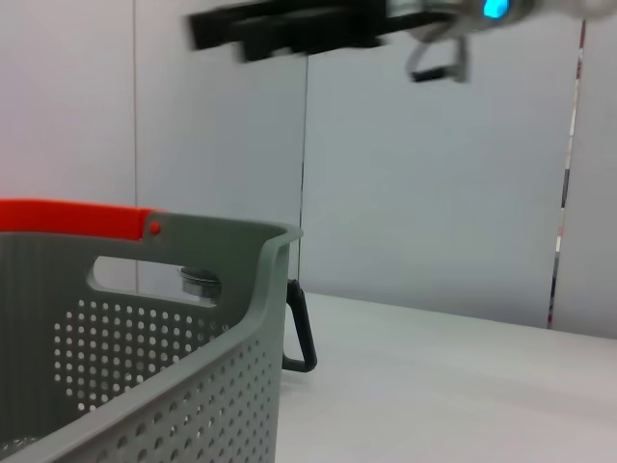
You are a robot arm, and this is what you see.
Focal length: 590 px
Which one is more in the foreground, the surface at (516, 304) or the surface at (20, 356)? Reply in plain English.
It's the surface at (20, 356).
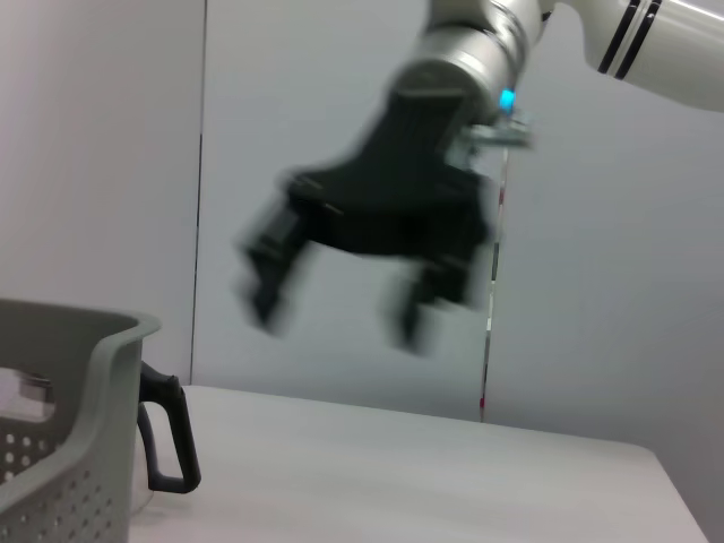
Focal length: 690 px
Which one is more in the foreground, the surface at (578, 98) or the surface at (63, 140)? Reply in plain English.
It's the surface at (63, 140).
